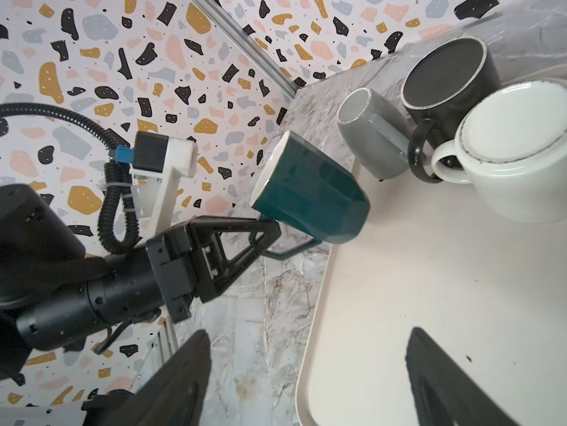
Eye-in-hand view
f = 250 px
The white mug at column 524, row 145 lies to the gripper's right.
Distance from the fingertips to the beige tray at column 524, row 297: 204 millimetres.
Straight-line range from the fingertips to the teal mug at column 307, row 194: 159 millimetres.
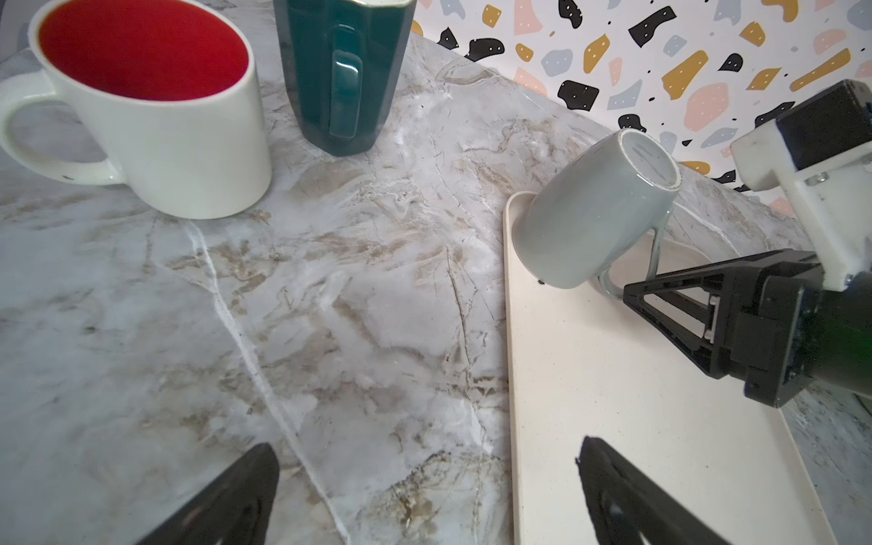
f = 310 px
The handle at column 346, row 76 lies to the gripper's left.
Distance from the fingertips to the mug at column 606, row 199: 183 millimetres.
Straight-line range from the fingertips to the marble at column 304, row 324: 126 millimetres.
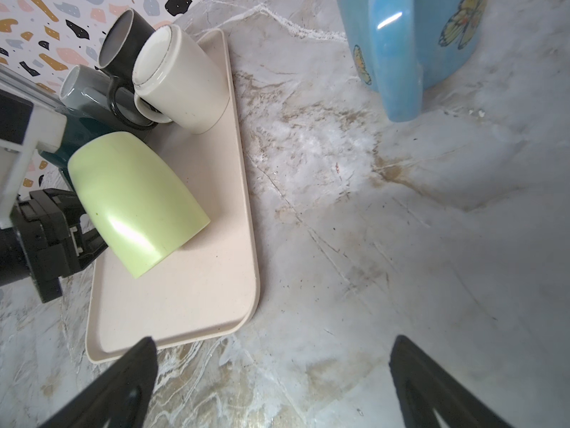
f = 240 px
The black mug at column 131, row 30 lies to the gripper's left.
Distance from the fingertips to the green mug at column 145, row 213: 153 millimetres.
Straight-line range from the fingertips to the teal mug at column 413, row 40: 138 millimetres.
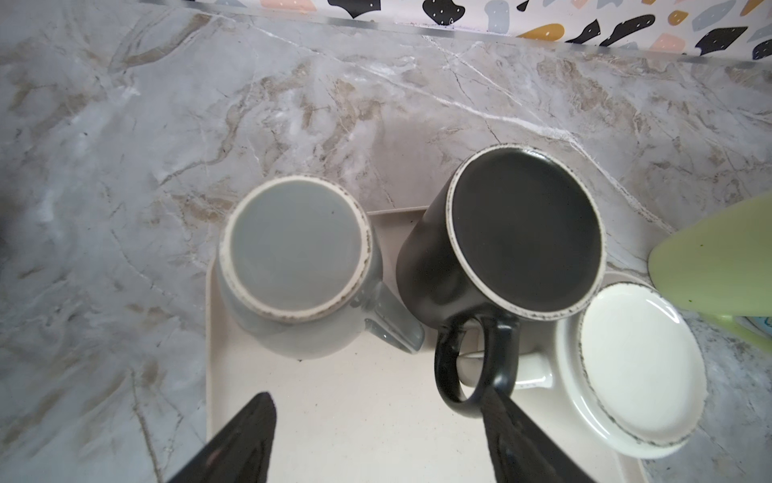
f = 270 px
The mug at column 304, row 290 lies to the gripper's left.
